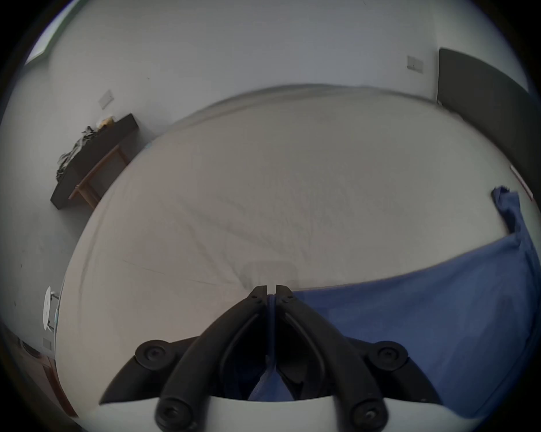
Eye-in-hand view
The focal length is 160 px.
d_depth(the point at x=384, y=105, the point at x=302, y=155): 6.9 inches
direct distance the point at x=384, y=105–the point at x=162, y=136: 41.2 inches
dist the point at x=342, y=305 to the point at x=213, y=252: 5.8 inches
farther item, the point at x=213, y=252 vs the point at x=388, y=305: The point at x=213, y=252
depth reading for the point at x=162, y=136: 26.7 inches
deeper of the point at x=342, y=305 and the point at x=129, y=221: The point at x=129, y=221
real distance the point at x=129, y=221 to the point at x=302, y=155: 14.6 inches
